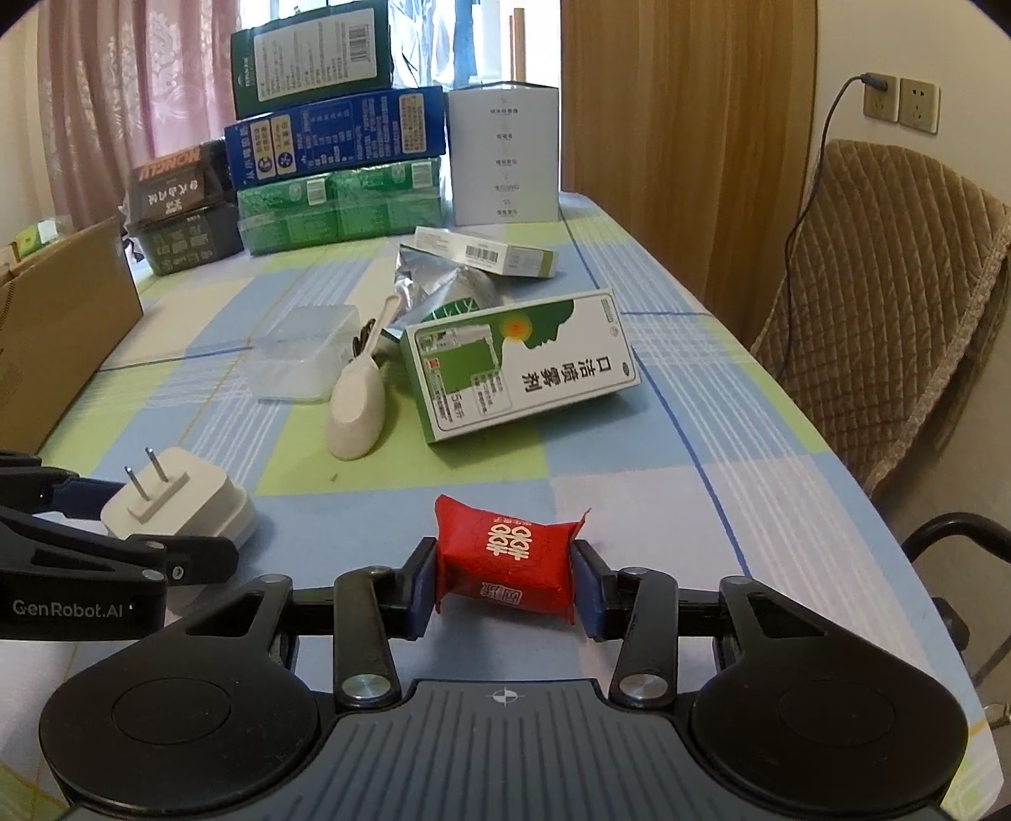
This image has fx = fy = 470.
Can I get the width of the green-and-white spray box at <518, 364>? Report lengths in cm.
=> 5.5
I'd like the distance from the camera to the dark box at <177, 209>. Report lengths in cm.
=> 45.5
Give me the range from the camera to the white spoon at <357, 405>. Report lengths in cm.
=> 23.5
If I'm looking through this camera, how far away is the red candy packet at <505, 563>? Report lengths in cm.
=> 12.7
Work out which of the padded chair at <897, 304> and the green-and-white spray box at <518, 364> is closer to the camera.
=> green-and-white spray box
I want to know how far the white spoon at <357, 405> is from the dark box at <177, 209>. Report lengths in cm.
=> 49.9
